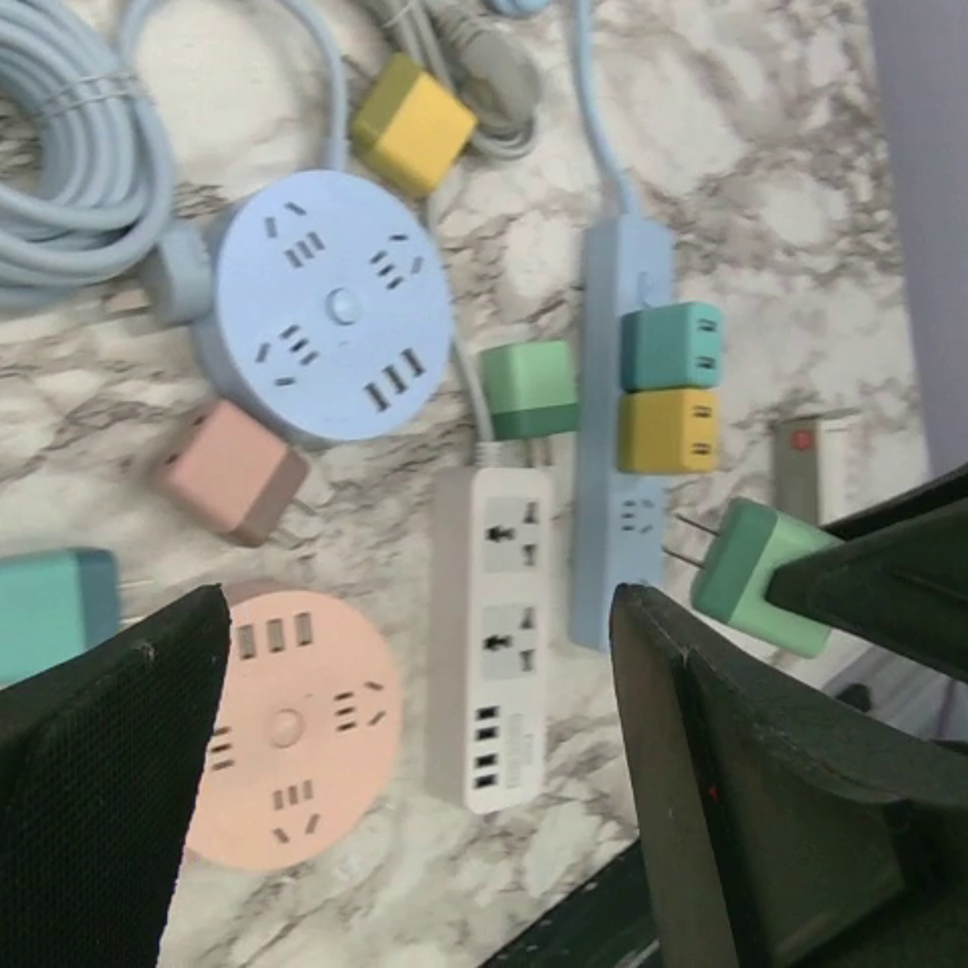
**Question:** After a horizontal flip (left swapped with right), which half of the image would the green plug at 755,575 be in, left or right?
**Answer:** Left

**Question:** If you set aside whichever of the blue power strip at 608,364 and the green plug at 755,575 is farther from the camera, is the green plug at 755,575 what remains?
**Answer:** Yes

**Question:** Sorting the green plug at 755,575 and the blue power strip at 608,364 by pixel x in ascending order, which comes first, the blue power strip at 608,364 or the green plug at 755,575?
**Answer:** The blue power strip

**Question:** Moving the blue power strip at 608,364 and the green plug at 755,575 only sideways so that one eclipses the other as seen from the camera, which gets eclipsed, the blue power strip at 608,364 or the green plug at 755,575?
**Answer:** The blue power strip

